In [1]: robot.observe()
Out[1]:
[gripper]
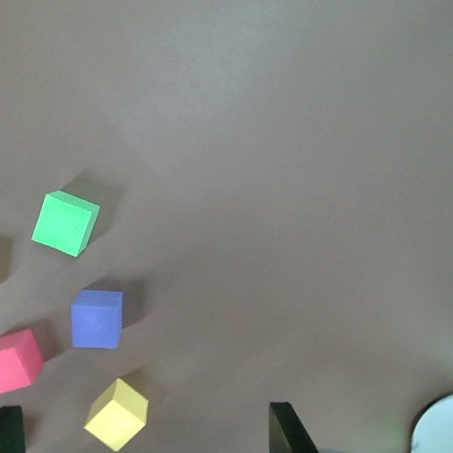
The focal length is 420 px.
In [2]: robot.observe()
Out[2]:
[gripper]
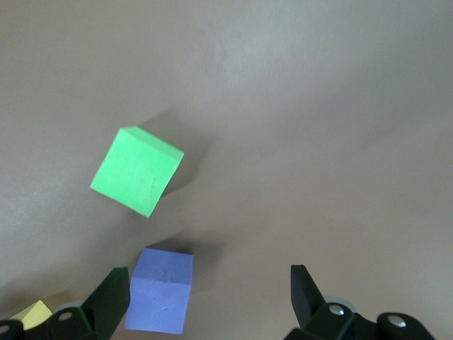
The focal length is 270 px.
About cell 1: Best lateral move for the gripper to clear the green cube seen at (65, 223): right.
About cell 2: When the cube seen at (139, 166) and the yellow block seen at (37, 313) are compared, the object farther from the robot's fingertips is the yellow block.
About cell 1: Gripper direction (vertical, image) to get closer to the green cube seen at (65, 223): up.
